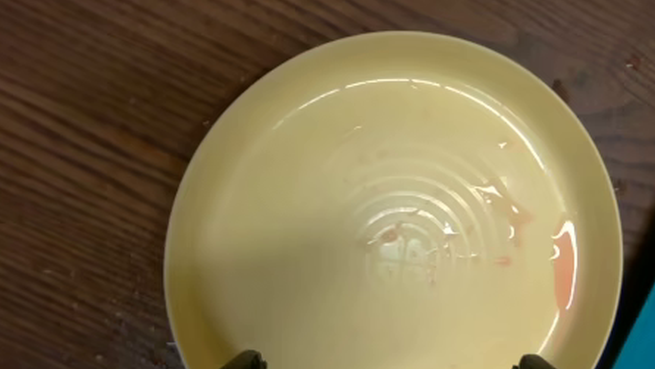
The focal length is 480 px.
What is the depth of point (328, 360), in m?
0.213
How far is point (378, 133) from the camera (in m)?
0.206
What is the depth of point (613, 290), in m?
0.208
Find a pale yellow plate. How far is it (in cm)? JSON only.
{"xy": [394, 234], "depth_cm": 21.4}
